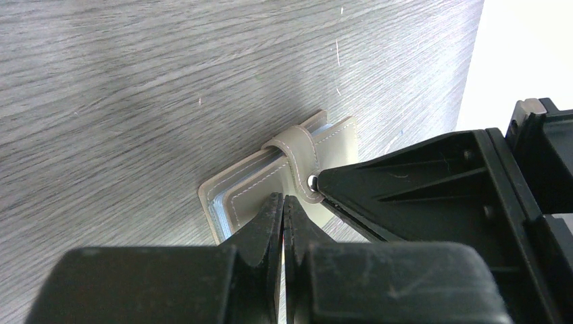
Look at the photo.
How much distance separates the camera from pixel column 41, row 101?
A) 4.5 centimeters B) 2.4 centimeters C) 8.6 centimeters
C) 8.6 centimeters

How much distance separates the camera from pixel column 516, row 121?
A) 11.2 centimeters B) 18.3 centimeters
A) 11.2 centimeters

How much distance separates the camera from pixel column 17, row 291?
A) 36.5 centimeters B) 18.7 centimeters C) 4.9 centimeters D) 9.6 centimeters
D) 9.6 centimeters

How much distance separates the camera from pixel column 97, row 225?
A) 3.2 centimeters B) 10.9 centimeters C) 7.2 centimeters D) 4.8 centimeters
B) 10.9 centimeters

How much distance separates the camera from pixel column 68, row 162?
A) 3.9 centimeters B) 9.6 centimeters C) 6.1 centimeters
B) 9.6 centimeters

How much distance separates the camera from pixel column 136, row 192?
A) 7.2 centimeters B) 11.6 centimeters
B) 11.6 centimeters

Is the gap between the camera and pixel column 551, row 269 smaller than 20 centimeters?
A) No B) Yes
B) Yes

